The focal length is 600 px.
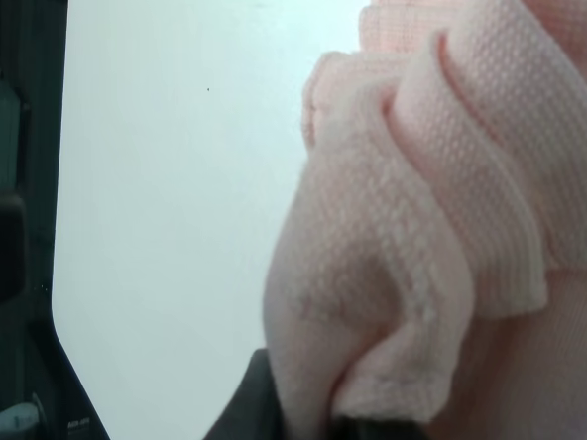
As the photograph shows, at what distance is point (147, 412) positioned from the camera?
396 millimetres

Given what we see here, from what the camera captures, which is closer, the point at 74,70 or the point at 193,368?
the point at 193,368

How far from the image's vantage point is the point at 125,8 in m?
0.370

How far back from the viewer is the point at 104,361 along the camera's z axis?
1.559 ft

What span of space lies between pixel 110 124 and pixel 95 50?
0.059 metres

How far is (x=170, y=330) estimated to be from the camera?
0.351m

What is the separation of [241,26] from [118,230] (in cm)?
21.3

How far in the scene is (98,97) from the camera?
434mm

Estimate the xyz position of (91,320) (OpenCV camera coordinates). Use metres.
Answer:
(-0.165, 0.082, 0.498)

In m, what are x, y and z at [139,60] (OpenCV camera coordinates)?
(-0.091, -0.094, 0.359)

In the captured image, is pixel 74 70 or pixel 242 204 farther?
pixel 74 70

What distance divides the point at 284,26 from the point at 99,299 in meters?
0.320

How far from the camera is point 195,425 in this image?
329mm

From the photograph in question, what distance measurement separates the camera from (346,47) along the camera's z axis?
197mm

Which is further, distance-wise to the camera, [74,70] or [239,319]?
[74,70]

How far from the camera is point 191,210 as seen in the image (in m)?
0.312

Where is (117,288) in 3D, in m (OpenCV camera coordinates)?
(-0.125, 0.049, 0.432)

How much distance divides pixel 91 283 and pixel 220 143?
0.266m

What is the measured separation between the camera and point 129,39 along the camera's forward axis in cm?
36.9

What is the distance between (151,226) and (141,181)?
1.16 inches

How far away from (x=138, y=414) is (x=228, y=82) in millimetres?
253
